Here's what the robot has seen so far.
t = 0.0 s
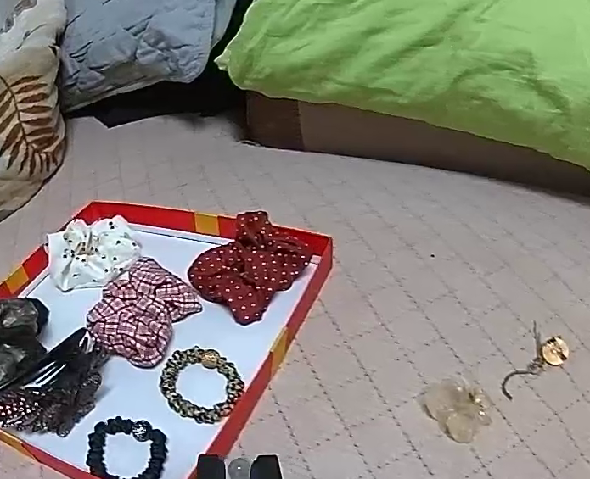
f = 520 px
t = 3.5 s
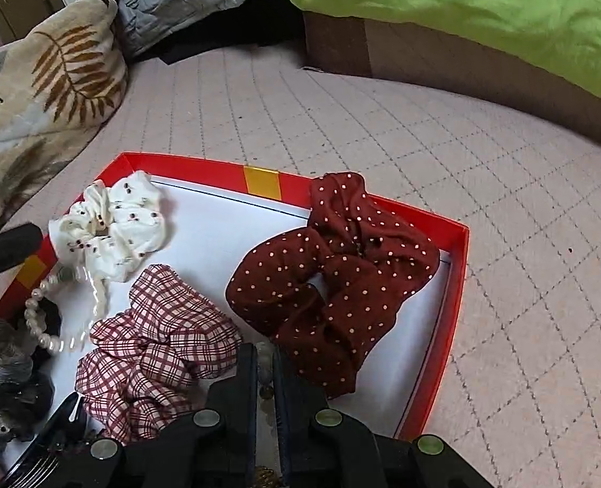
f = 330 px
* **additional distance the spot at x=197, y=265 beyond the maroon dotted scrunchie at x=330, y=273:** 0.045 m
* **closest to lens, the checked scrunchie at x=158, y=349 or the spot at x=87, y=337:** the checked scrunchie at x=158, y=349
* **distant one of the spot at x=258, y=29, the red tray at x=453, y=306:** the spot at x=258, y=29
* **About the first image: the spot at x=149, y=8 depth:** 0.622 m
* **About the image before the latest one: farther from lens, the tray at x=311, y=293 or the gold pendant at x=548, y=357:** the tray
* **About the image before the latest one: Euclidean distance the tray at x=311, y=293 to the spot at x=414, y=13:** 0.315 m
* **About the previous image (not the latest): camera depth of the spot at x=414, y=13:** 0.496 m
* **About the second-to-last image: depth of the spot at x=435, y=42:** 0.493 m
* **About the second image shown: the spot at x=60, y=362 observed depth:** 0.157 m
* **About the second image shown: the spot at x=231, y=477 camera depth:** 0.060 m
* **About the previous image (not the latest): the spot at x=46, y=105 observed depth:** 0.636 m
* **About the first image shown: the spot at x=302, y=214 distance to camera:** 0.528 m
